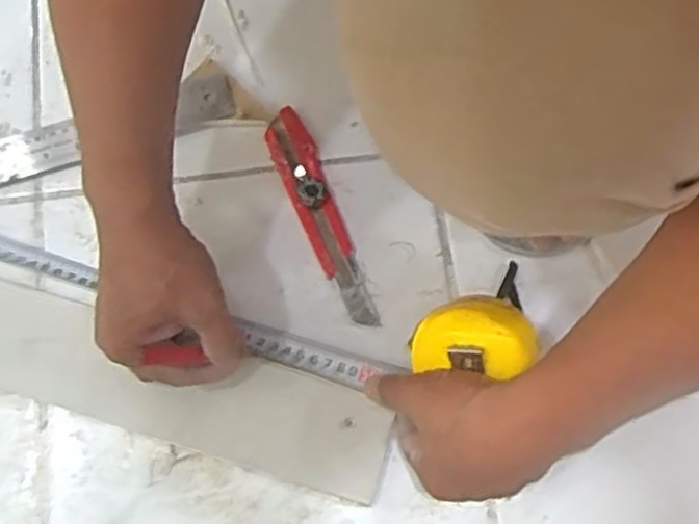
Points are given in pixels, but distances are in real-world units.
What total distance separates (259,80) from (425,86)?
15.14 inches

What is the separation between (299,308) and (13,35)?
0.32 meters

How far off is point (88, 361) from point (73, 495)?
8.9 centimetres

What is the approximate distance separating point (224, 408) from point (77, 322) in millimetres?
123

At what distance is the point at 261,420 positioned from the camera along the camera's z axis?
1.644 feet

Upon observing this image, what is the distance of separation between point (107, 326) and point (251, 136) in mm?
197

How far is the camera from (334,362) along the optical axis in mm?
521

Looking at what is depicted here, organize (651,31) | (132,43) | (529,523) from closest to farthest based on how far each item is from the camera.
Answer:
(651,31), (132,43), (529,523)

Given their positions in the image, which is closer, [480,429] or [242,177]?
[480,429]

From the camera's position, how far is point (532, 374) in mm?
391

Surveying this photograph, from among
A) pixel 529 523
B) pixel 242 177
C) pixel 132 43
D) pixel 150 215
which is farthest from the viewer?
pixel 242 177

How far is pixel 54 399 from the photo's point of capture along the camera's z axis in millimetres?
515

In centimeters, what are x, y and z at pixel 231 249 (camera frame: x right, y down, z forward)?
(-8.8, -1.0, 54.9)

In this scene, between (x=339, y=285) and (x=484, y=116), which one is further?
(x=339, y=285)

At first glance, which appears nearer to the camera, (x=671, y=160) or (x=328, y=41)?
(x=671, y=160)

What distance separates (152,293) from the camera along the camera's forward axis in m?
0.42

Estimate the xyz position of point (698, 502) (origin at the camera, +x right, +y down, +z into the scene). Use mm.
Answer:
(224, 155, 506)

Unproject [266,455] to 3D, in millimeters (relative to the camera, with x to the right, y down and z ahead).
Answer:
(-55, 127, 494)

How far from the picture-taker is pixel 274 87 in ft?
1.87

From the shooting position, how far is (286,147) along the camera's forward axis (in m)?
0.56

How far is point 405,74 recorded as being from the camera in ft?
0.69

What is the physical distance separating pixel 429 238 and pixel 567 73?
361 mm

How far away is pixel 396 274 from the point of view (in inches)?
21.36
